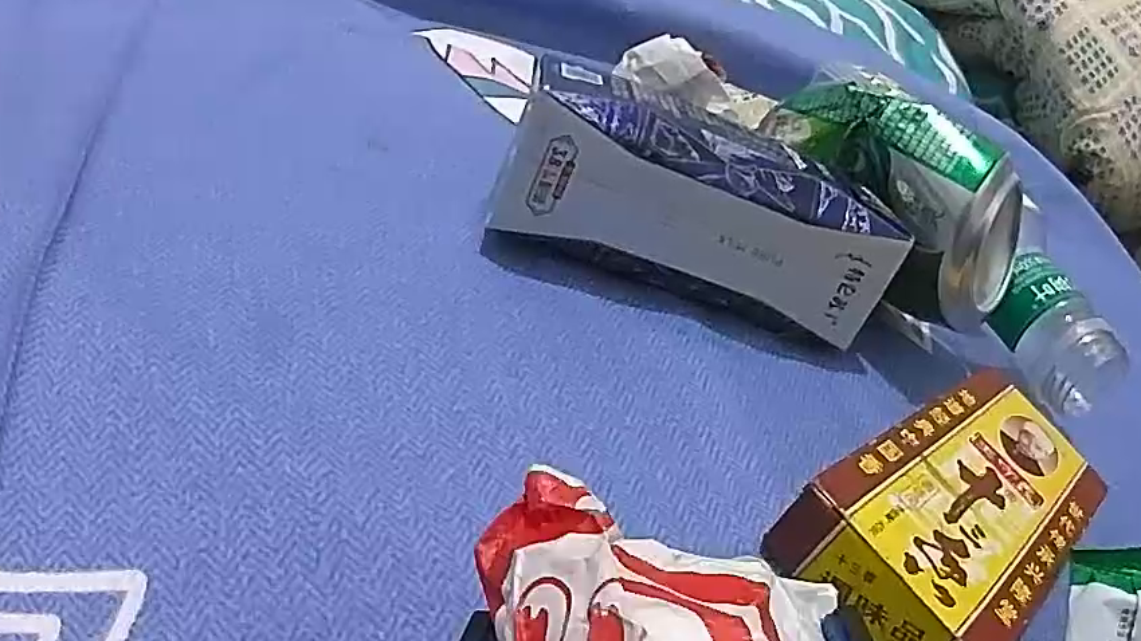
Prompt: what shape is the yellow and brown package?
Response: it's a rectangular box.

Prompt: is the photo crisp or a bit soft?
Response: it's a bit soft, with the fine print looking smeared.

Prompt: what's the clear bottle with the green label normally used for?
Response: holding a drink

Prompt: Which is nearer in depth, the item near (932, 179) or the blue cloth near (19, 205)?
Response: The blue cloth

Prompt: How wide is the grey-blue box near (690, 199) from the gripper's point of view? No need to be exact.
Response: 5 cm

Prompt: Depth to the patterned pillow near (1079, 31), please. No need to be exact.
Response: 64 cm

